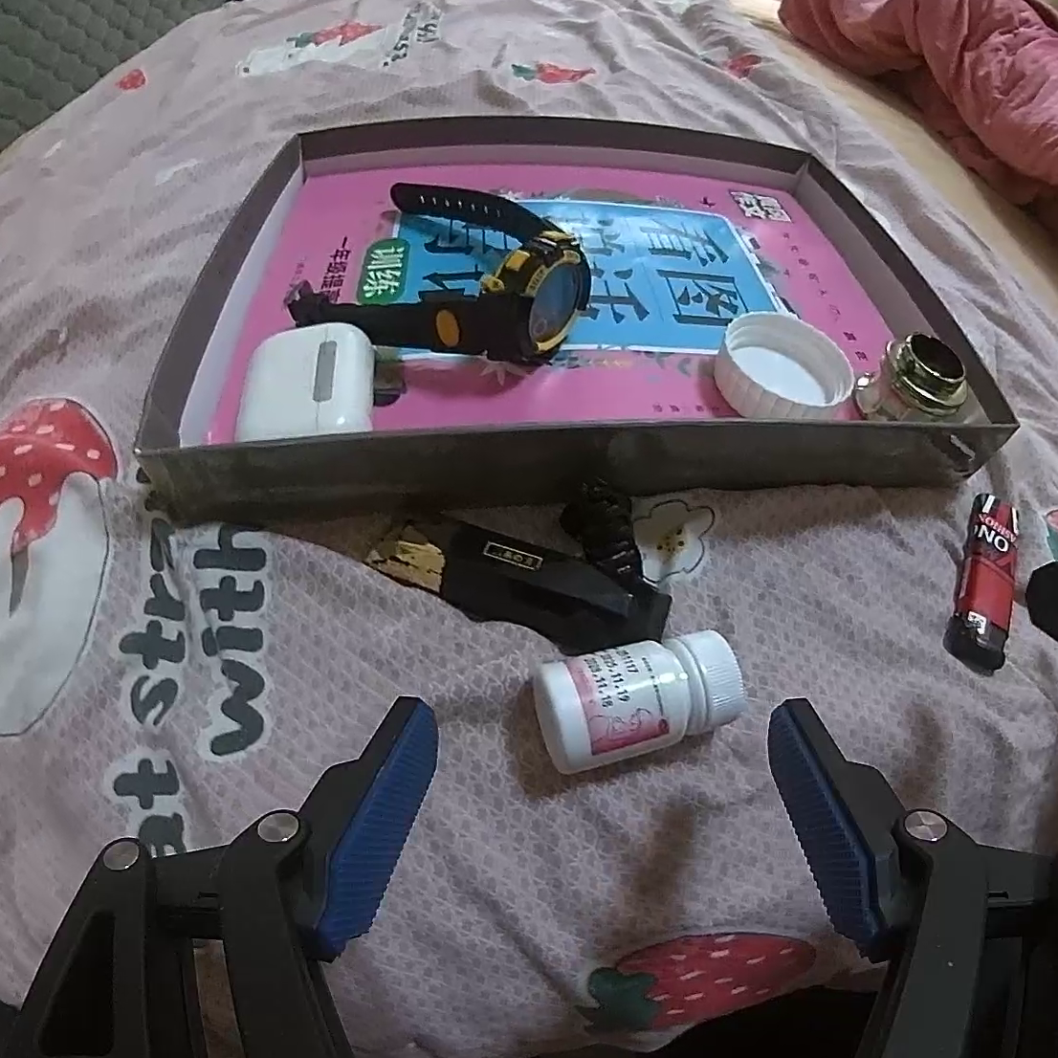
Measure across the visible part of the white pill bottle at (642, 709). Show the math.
Physical size ~ 2.6 cm
Opposite edges: (625, 646), (654, 751)
Apparent size = sqrt((654 - 625)**2 + (751 - 646)**2) = 109 px
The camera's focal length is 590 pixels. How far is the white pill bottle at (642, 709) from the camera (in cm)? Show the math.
Distance = focal length * physical size / apparent size = 590 * 2.6 / 109 = 14.1 cm
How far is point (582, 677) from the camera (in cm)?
12.9
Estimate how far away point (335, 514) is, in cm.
16.2
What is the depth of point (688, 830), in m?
0.14
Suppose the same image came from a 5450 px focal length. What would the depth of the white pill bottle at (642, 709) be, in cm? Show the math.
Distance = focal length * physical size / apparent size = 5450 * 2.6 / 109 = 130.0 cm
